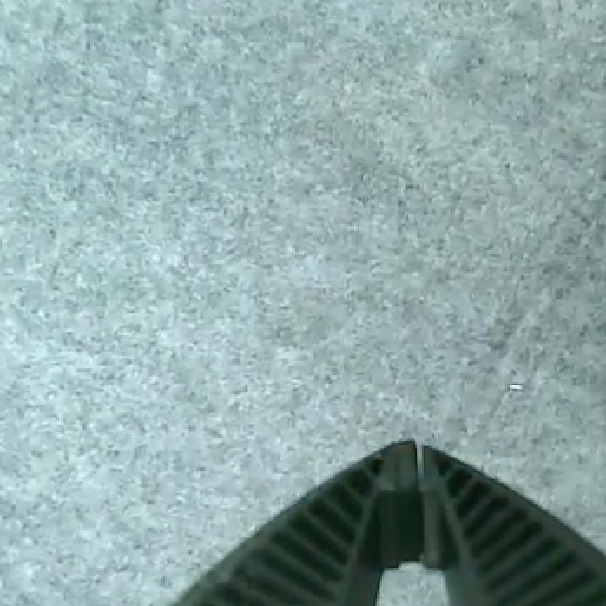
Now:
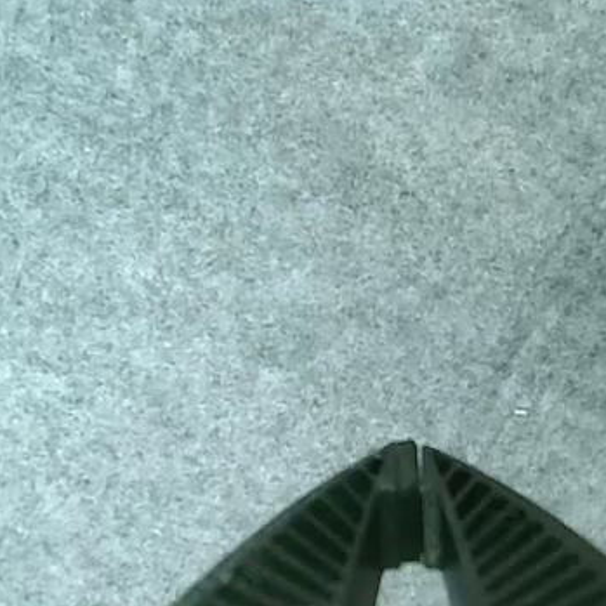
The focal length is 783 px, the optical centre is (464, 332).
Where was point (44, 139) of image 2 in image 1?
[79, 138]
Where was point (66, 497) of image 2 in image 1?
[97, 467]
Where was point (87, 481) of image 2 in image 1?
[117, 452]
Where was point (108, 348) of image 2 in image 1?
[137, 329]
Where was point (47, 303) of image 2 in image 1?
[81, 287]
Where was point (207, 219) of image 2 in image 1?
[228, 211]
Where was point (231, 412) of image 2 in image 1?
[250, 388]
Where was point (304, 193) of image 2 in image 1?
[318, 186]
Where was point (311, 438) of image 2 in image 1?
[324, 411]
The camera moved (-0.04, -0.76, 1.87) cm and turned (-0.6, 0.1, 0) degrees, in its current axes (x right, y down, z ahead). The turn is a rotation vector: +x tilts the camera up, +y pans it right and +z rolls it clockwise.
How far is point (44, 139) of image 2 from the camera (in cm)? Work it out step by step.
Match in image 1: (79, 138)
Lens distortion: small
Corrected for the turn = (79, 138) rotated by (0.6, -0.1, 0) degrees = (76, 129)
Parallax in x = 76 − 44 = 32 px
Pixels from centre = 76 − 464 = -388 px
Depth = (focal length × move right − pixels from centre × move ahead) ÷ parallax = (783 × (-0.04) − (-388) × 1.87) ÷ 32 = (-31.32 − (-725.56)) ÷ 32 = 694.24 ÷ 32 = 21.7 cm
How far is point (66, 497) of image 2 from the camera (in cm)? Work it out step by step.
Match in image 1: (97, 467)
Lens distortion: small
Corrected for the turn = (97, 467) rotated by (0.6, -0.1, 0) degrees = (96, 459)
Parallax in y = 459 − 497 = -38 px
Pixels from centre = 459 − 332 = 127 px
Depth = (focal length × move down − pixels from centre × move ahead) ÷ parallax = (783 × (-0.76) − 127 × 1.87) ÷ (-38) = (-595.08 − 237.49) ÷ (-38) = -832.57 ÷ (-38) = 21.9 cm
